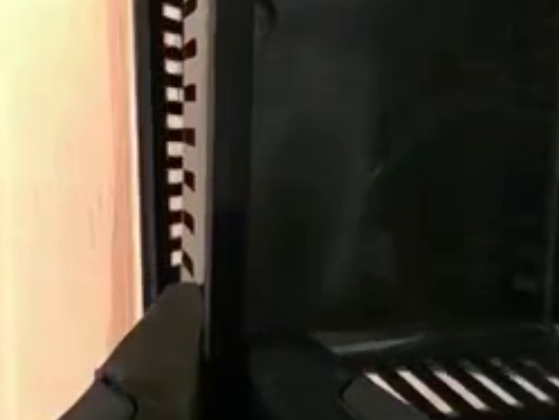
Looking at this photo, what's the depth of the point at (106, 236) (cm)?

About 23.0 cm.

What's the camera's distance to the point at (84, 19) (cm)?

Approximately 22.6 cm.

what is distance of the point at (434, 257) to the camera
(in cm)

19.1 cm.

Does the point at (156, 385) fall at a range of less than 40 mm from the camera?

Nope

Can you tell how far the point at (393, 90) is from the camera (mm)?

Estimated at 186 mm.

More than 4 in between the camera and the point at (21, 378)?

Yep

